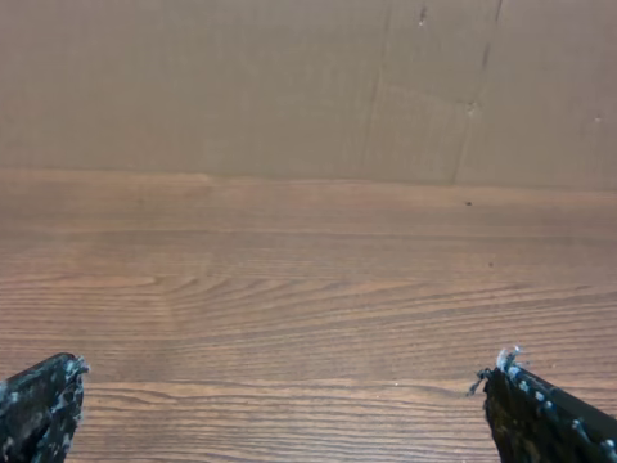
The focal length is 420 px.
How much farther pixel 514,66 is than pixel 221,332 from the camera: twenty-five centimetres.
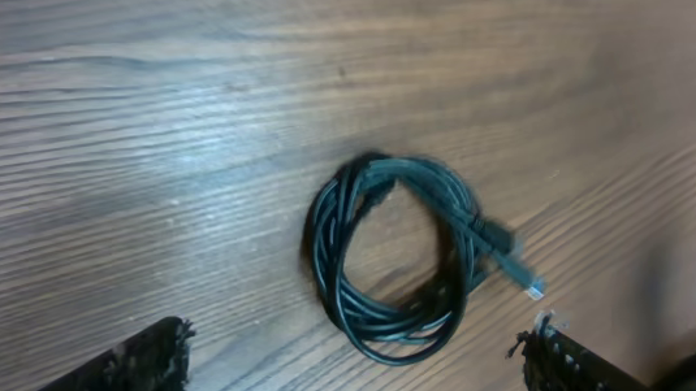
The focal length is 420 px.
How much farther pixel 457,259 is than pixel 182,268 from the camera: six centimetres.
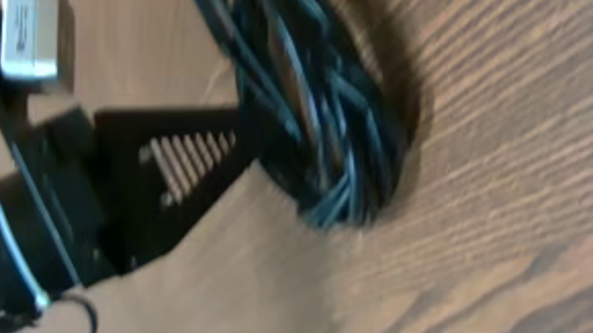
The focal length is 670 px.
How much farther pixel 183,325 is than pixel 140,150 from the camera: forty-two centimetres.
